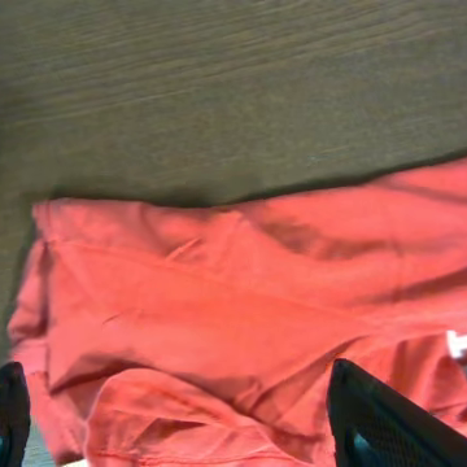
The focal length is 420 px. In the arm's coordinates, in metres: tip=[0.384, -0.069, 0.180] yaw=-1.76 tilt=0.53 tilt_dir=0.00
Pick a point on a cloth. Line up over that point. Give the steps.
Cloth: at (193, 309)
Where the gripper would land: (211, 302)
Offset right in the image ≈ -0.012 m
Offset up in the image ≈ -0.005 m
Image right, in the arm's axes = (cos(yaw), sin(yaw)) = (cos(-1.76), sin(-1.76)) = (-0.188, -0.982)
Image up, in the arm's axes = (-sin(yaw), cos(yaw)) = (0.982, -0.188)
Move = offset right * image right + offset up * image up = -0.012 * (-0.188, -0.982) + (-0.005) * (0.982, -0.188) = (-0.003, 0.013) m
Target = tip + move = (0.384, -0.069) + (-0.003, 0.013) = (0.381, -0.056) m
Distance to move = sqrt((-0.003)^2 + 0.013^2) = 0.013 m
Lined up before moving (within 0.02 m)? 0.013 < 0.02, so yes
